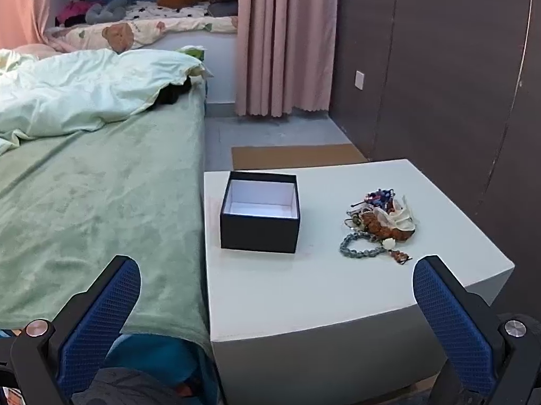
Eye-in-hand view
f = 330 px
The real-world width of the open black box at (260, 218) is close to 4 inches.
The segment joining the bed at (23, 208) and the open black box at (260, 218) has a length of 17 inches.
Between the low white table at (325, 303) and the open black box at (260, 218), the lens is nearest to the low white table.
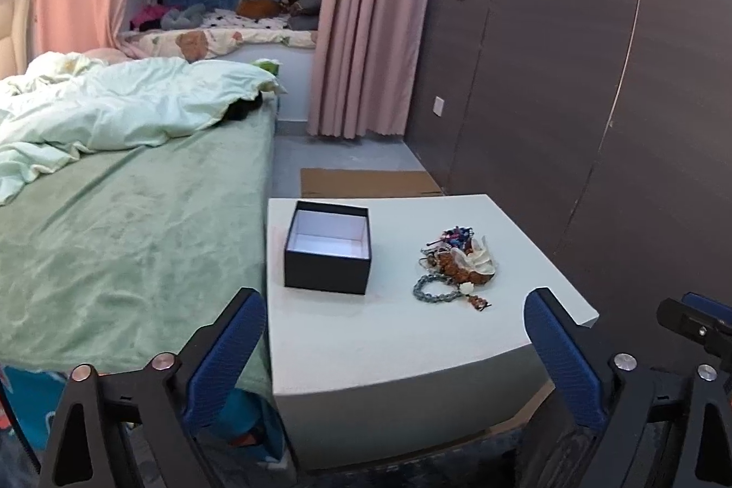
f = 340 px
The segment joining the white low table at (390, 341) and the open black box at (327, 271) has a length of 4 inches.
